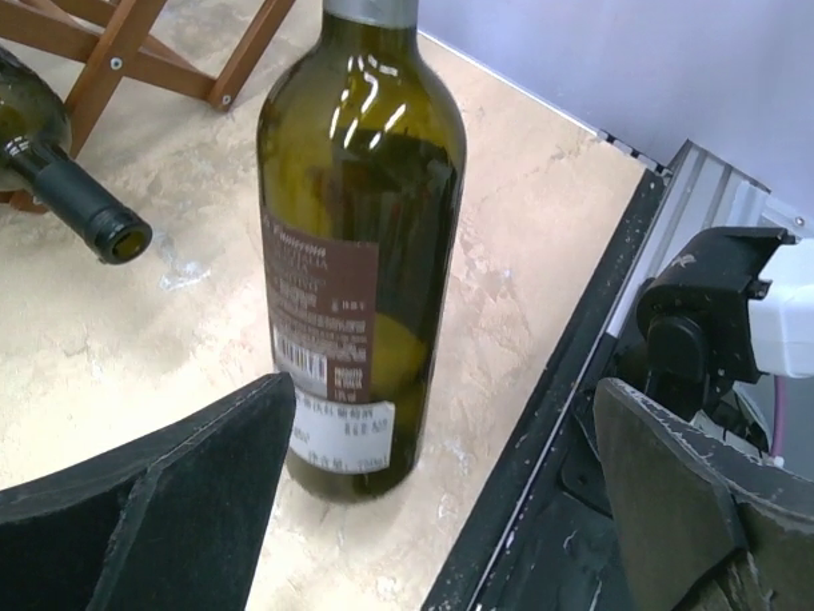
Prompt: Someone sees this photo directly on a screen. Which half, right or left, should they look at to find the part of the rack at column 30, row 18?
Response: Left.

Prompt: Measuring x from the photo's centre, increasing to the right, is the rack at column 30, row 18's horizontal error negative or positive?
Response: Negative.

